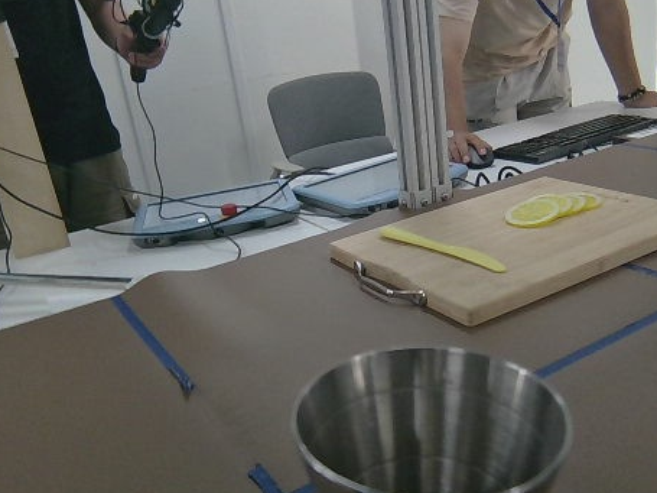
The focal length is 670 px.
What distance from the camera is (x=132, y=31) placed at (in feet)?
4.574

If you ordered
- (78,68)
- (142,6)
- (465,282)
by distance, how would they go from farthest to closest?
(78,68) → (142,6) → (465,282)

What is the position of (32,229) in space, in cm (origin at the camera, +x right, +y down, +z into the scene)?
(-51.8, -2.9, 121.9)

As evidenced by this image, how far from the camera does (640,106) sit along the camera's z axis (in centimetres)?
177.1

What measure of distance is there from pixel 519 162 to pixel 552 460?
130.4cm

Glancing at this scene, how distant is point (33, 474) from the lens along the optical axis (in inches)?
17.19

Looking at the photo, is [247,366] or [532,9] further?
[532,9]

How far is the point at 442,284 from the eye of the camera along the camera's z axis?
23.09 inches

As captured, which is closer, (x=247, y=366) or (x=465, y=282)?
(x=247, y=366)

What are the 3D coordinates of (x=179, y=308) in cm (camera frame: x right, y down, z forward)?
(-14.3, 6.0, 65.8)

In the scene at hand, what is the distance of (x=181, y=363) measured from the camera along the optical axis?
55.2 cm

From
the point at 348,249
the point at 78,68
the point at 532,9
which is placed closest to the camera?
the point at 348,249

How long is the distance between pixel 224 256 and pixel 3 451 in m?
0.642

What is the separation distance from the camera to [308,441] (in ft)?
0.683

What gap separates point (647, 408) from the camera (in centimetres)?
40.9

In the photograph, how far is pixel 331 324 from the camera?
58.0cm

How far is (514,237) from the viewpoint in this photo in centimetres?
67.0

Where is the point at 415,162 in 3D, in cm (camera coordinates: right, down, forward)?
(10.7, -10.3, 82.4)

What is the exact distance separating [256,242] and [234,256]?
6.8 centimetres

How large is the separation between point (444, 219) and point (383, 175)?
0.593 meters

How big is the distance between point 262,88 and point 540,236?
2.255m

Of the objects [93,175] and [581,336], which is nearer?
[581,336]

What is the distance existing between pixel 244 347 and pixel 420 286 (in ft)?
0.527
